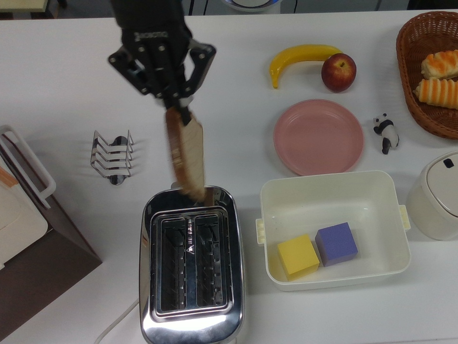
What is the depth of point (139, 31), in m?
0.452
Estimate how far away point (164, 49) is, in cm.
47.5
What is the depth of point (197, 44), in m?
0.483
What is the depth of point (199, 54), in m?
0.478
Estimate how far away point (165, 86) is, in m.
0.529
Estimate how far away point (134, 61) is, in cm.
51.8
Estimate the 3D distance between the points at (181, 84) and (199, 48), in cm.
6.1
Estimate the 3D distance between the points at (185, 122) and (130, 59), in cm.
9.8
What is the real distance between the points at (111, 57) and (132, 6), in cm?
8.9
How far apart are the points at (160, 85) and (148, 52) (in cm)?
4.2
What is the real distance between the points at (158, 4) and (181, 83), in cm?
10.7
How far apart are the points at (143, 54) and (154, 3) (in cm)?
6.7
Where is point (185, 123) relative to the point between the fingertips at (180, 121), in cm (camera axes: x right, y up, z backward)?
0.9, -0.3, 0.8
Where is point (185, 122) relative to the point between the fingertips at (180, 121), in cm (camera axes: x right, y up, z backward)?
0.9, -0.2, 0.8
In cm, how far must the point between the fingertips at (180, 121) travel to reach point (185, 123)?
1.3
